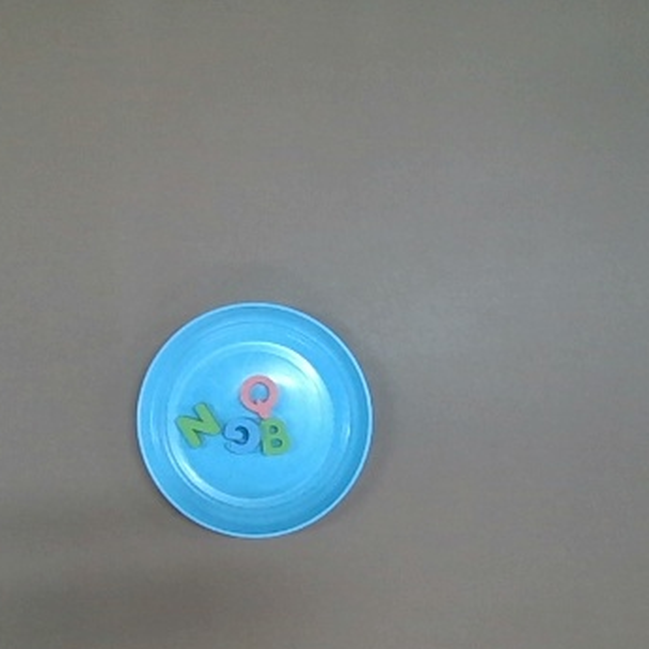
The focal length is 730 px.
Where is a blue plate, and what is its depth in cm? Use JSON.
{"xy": [303, 495], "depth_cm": 62.7}
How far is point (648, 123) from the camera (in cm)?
61.8
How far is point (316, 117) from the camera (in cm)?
62.0
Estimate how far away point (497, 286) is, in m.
0.627
